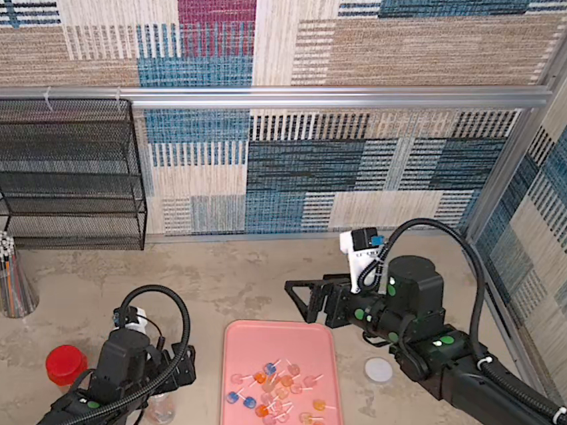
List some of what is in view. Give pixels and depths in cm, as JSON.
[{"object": "white jar lid", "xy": [376, 369], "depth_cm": 99.8}, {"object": "pile of lollipop candies", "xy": [277, 392], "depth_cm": 96.8}, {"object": "black wire shelf rack", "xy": [48, 173], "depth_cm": 112.5}]
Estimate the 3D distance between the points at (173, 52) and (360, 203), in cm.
56.7
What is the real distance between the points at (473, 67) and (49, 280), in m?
0.978
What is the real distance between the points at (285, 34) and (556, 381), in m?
0.839
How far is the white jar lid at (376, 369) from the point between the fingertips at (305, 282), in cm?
29.9
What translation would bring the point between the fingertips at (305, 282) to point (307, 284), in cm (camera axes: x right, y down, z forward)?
-1.3, 0.5, -8.2
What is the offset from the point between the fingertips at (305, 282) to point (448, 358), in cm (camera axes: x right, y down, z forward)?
12.7, 9.2, -22.5
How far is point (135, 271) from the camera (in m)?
1.178
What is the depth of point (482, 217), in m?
1.220
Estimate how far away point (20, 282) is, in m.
1.031
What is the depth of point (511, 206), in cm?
111.6
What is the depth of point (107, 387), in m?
0.667
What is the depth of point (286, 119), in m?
1.039
